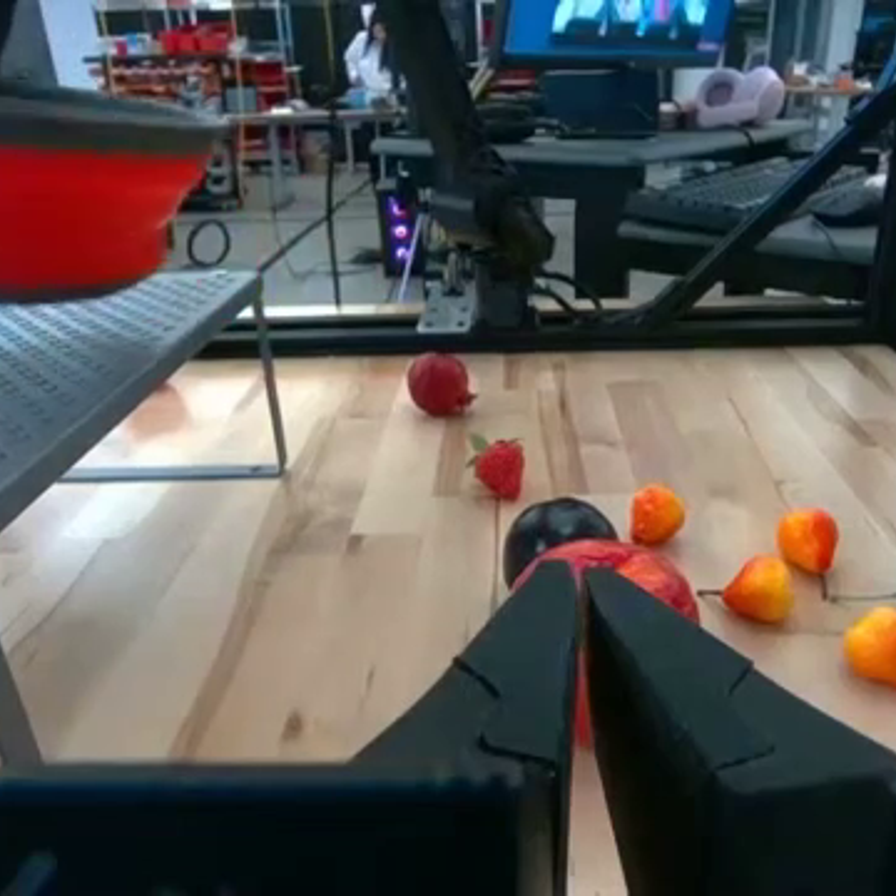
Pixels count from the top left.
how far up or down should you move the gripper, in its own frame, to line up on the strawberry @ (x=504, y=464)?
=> 13 centimeters down.
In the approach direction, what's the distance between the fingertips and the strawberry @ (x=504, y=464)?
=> Around 41 centimeters.
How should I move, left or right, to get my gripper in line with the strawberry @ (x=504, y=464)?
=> Left.
